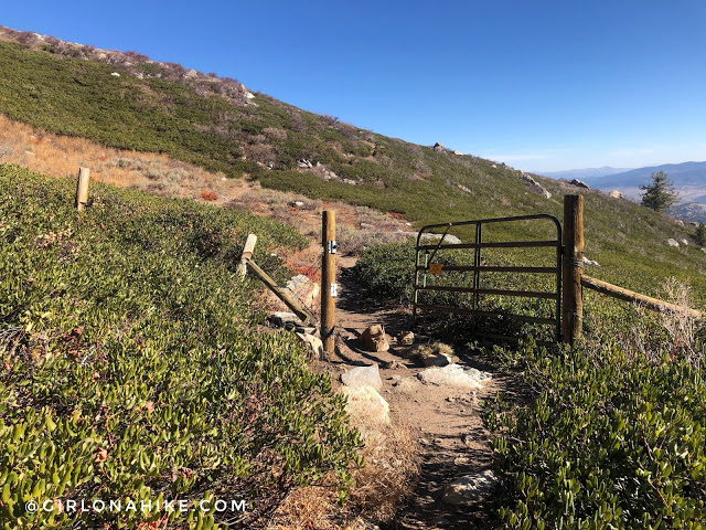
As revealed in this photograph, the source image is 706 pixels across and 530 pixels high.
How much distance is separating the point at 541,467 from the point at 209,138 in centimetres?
3107

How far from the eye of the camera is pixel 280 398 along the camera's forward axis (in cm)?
257

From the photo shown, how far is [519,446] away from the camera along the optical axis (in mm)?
2467

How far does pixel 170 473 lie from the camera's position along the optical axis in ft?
6.42

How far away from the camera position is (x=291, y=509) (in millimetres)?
2547

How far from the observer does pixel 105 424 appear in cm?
203

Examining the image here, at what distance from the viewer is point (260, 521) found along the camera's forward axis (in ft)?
7.71

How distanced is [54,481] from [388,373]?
15.1 feet

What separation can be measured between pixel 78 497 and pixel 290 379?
1402 mm

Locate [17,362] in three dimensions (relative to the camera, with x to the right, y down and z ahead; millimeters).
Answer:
(-2013, 585, 2246)

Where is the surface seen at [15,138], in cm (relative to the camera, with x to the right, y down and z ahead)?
(-1631, -611, 1814)

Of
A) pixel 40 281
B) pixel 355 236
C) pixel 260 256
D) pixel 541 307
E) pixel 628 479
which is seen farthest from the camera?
pixel 355 236

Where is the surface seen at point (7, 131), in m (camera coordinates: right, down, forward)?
(-17.18, -6.60, 18.62)

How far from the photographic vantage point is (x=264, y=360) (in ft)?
9.97

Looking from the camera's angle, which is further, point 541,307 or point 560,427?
point 541,307

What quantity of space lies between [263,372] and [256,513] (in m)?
0.90

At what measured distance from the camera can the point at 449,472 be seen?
336 cm

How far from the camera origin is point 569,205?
474 centimetres

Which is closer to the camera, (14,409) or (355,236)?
(14,409)

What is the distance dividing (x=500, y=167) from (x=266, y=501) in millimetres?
48148

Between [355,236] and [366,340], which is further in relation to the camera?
[355,236]

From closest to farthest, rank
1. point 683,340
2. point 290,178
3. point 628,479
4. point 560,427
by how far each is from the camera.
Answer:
1. point 628,479
2. point 560,427
3. point 683,340
4. point 290,178

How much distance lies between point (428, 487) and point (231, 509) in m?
1.75
